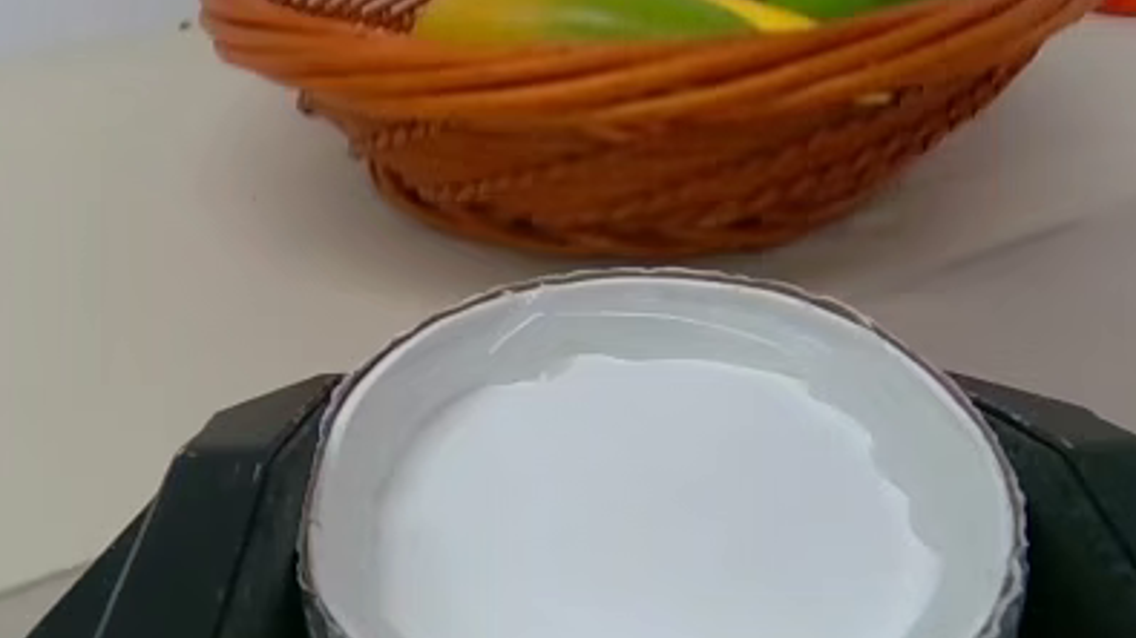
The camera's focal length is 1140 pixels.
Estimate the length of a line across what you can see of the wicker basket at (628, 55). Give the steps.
Actual size ≈ 22.3 cm
Endpoints: (211, 35), (1016, 74)
Size in pixels = √((1016 − 211)² + (74 − 35)²) = 806 px
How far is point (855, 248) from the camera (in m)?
0.321
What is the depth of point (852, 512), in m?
0.080
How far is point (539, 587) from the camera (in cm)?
7.7
